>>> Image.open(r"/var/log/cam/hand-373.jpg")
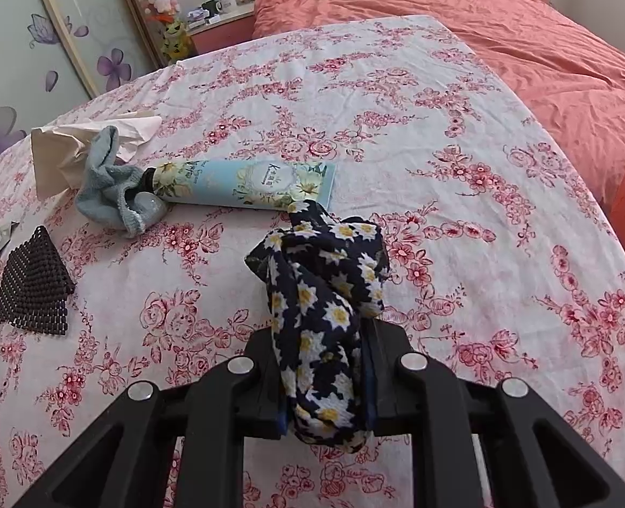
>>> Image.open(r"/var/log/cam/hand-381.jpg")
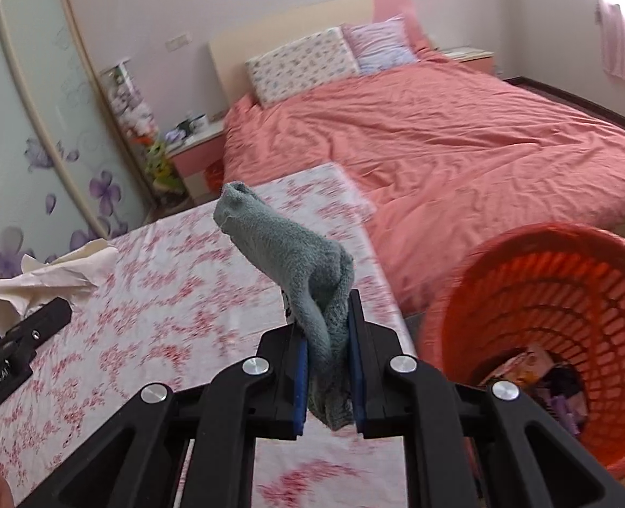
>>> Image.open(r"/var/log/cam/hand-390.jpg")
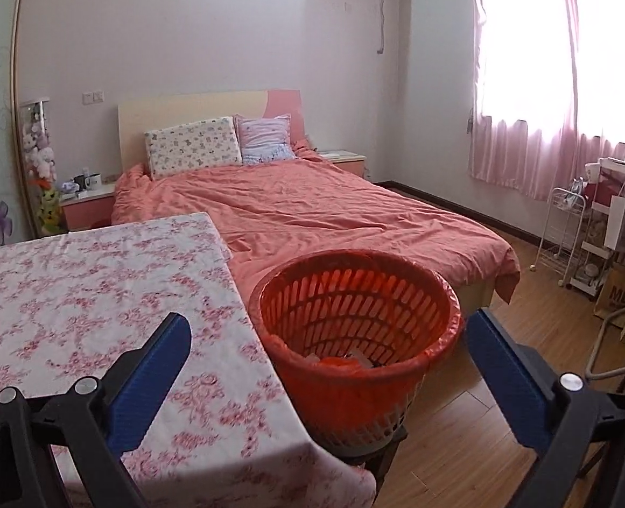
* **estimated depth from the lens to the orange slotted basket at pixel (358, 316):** 57.7 centimetres
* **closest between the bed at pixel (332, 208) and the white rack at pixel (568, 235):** the bed
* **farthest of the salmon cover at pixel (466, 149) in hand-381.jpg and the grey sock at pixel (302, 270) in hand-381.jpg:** the salmon cover
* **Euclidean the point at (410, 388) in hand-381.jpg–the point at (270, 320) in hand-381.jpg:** 26.1 centimetres
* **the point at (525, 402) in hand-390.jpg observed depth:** 7.1 centimetres
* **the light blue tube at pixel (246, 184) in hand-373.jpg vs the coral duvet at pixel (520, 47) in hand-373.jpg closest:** the light blue tube
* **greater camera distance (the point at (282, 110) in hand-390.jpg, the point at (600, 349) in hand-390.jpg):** the point at (282, 110) in hand-390.jpg
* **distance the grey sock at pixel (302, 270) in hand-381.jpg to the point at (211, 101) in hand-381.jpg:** 237.6 centimetres
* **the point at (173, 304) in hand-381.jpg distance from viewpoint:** 37.8 centimetres
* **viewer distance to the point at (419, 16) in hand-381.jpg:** 193.5 centimetres
